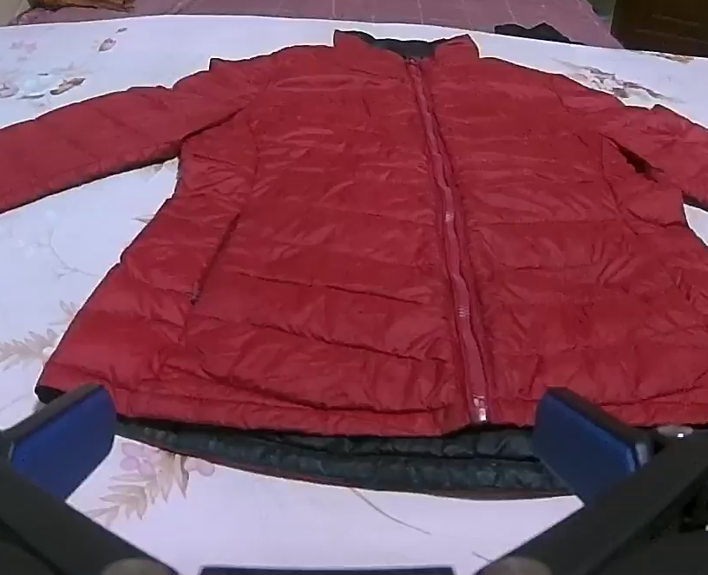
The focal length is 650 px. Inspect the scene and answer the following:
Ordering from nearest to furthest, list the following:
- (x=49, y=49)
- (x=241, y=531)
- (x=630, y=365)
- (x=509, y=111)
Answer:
(x=241, y=531) → (x=630, y=365) → (x=509, y=111) → (x=49, y=49)

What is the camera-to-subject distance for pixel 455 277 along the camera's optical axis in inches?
17.70

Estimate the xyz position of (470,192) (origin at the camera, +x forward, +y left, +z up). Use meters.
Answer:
(0.543, -0.100, 0.080)

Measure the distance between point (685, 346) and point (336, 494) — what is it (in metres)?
0.256

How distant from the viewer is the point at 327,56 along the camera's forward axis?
2.558 feet

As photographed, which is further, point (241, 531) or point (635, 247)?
point (635, 247)

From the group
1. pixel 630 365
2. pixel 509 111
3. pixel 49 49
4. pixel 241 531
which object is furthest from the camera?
pixel 49 49

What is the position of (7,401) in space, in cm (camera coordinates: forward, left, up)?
(34.3, 20.5, -7.1)

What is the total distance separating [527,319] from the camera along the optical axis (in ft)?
1.360

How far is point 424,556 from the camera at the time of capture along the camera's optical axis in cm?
29.5

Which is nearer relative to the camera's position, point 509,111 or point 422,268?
point 422,268

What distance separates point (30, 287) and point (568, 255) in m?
0.406

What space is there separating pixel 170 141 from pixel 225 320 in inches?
10.61

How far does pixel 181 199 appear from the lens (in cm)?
52.1

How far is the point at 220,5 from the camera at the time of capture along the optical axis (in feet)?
7.033

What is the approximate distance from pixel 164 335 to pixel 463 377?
18.2 cm

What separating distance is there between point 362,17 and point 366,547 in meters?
1.922

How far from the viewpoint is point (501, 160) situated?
60.0 cm

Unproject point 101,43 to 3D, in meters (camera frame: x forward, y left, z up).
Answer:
(0.845, 0.368, 0.352)

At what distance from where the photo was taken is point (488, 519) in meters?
0.313

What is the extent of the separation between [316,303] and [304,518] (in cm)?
14.8

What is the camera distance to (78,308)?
419mm

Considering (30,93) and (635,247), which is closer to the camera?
(635,247)
